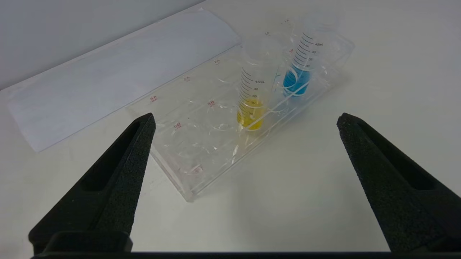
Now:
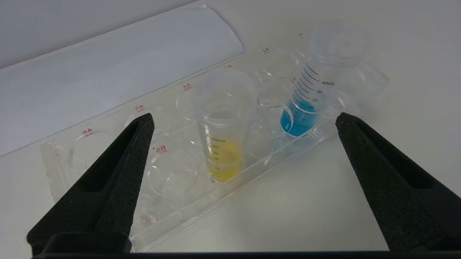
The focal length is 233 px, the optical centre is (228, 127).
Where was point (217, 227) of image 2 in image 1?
[249, 167]
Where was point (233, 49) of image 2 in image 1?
[233, 40]
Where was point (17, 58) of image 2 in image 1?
[52, 63]
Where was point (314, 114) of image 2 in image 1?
[310, 71]
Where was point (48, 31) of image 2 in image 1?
[78, 38]
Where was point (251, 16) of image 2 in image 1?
[241, 13]
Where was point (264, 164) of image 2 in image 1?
[274, 120]
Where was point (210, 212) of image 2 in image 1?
[241, 157]
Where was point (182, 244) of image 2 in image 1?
[226, 182]
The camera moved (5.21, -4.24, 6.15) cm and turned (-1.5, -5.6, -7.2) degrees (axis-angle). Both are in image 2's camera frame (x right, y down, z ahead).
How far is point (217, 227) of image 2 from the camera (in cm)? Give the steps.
Match in image 1: (249, 167)
Lens distortion: small
Corrected for the turn = (249, 167) rotated by (1.5, 5.6, 7.2) degrees = (267, 165)
Disparity in y = 165 - 227 = -62 px
Pixels from centre = 165 - 127 = 38 px
Depth = (focal length * move down - pixels from centre * move ahead) / disparity = (233 * (-4.24) - 38 * 6.15) / (-62) = (-987.92 - 233.7) / (-62) = -1221.62 / (-62) = 19.7 cm
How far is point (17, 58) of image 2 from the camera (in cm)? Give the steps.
Match in image 1: (52, 63)
Lens distortion: small
Corrected for the turn = (52, 63) rotated by (1.5, 5.6, 7.2) degrees = (93, 42)
Disparity in x = 93 - 17 = 76 px
Pixels from centre = 93 - 228 = -135 px
Depth = (focal length * move right - pixels from centre * move ahead) / disparity = (233 * 5.21 - (-135) * 6.15) / 76 = (1213.93 - (-830.25)) / 76 = 2044.18 / 76 = 26.9 cm
